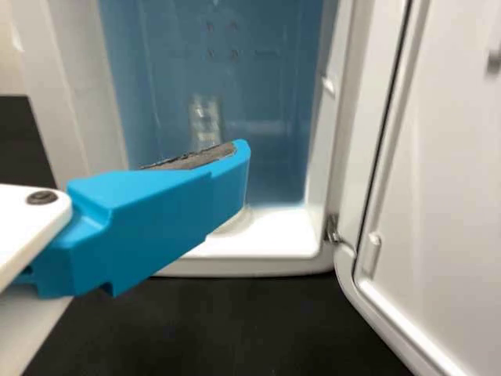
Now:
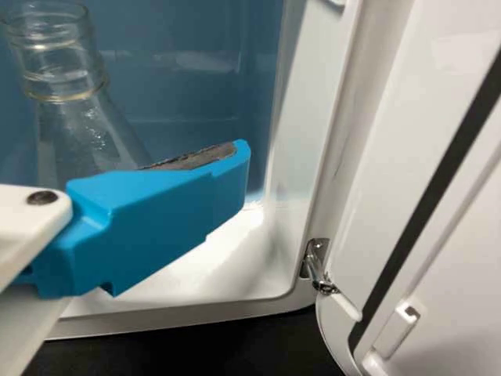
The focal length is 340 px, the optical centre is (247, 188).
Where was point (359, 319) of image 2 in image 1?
[355, 257]
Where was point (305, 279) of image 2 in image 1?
[327, 243]
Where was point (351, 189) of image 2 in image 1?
[345, 179]
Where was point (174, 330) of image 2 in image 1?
[247, 277]
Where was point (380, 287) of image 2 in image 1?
[361, 228]
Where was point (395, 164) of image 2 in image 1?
[360, 161]
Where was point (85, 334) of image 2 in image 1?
[197, 273]
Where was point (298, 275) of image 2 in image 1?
[323, 240]
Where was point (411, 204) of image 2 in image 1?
[367, 178]
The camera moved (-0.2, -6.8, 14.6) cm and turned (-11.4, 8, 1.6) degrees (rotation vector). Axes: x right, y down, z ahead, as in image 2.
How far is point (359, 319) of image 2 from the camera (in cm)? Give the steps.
Same point in image 1: (355, 257)
Lens distortion: small
Corrected for the turn = (355, 257) rotated by (11.4, -8, -1.6) degrees = (304, 185)
Parallax in y = 185 − 319 = -134 px
Pixels from centre = 185 − 188 = -3 px
Depth = (focal length × move down − pixels from centre × move ahead) ÷ parallax = (340 × (-6.8) − (-3) × 14.6) ÷ (-134) = (-2312 − (-43.8)) ÷ (-134) = -2268.2 ÷ (-134) = 16.9 cm
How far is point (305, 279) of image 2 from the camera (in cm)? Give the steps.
Same point in image 1: (327, 243)
Lens distortion: small
Corrected for the turn = (327, 243) rotated by (11.4, -8, -1.6) degrees = (278, 173)
Parallax in y = 173 − 279 = -106 px
Pixels from centre = 173 − 188 = -15 px
Depth = (focal length × move down − pixels from centre × move ahead) ÷ parallax = (340 × (-6.8) − (-15) × 14.6) ÷ (-106) = (-2312 − (-219)) ÷ (-106) = -2093 ÷ (-106) = 19.7 cm
